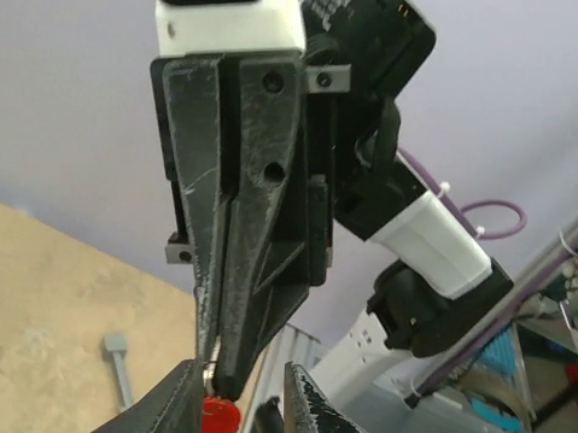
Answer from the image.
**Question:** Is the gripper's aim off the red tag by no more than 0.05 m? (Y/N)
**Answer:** Y

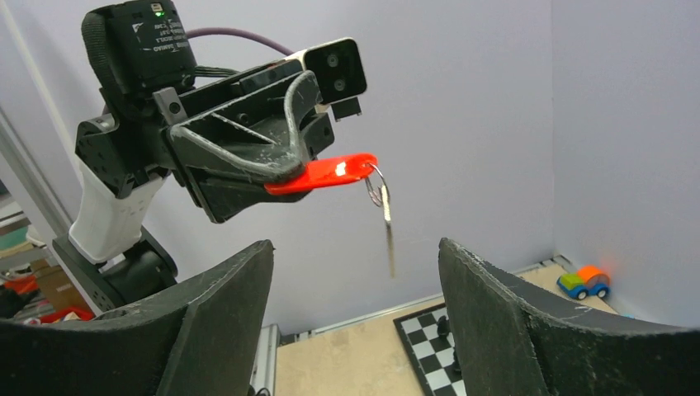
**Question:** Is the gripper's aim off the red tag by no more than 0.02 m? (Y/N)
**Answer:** N

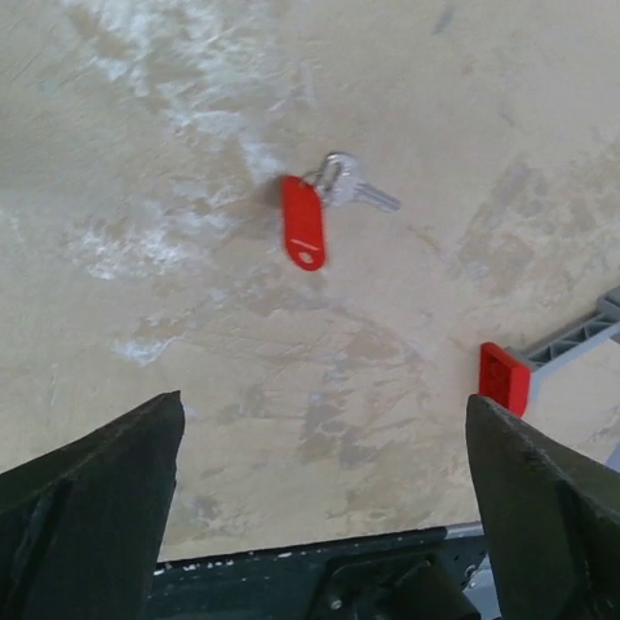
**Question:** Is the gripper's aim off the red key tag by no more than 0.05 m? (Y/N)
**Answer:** Y

